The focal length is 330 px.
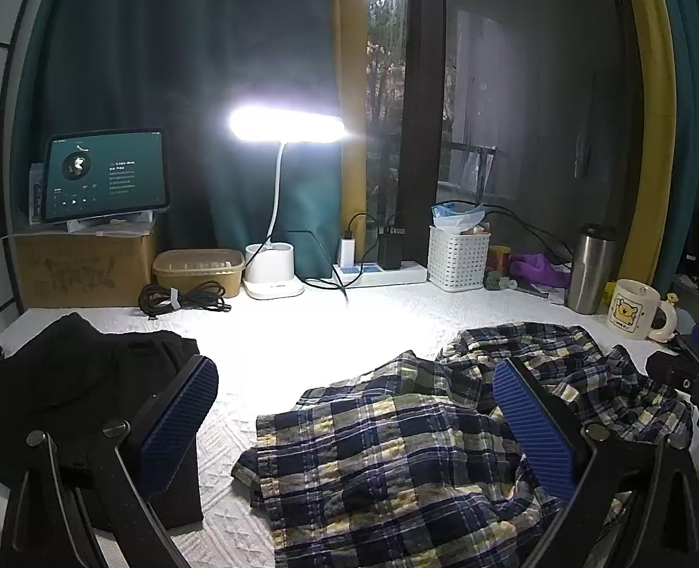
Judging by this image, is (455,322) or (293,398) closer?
(293,398)

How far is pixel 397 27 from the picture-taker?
22.07 inches

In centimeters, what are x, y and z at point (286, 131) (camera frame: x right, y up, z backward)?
(-9.0, 21.1, -41.4)

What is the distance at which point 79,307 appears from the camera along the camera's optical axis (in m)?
0.406

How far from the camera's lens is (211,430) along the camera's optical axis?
262 millimetres

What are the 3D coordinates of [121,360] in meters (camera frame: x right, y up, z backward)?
(-0.261, -0.091, -0.300)

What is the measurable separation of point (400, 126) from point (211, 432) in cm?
67.6

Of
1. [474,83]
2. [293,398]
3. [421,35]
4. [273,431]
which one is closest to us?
[273,431]

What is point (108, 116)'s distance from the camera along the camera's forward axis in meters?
0.437

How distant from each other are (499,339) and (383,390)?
20.9 cm

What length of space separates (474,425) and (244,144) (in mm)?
503

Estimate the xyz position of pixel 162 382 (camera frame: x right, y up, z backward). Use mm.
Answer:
(-193, -103, -287)

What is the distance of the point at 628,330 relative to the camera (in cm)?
40.3

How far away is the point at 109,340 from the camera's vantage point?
0.323 m

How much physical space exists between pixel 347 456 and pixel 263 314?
1.060ft

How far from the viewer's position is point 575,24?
1.714 ft

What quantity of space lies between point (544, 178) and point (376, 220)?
1.517ft

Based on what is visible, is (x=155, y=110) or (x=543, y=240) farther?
(x=543, y=240)

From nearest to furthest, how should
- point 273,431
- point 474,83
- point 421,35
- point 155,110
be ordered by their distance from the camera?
1. point 273,431
2. point 155,110
3. point 421,35
4. point 474,83

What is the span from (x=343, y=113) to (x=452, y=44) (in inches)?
13.61

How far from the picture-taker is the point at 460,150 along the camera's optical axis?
65.4 cm

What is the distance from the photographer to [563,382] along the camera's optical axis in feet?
0.857

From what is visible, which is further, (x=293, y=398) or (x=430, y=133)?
(x=430, y=133)
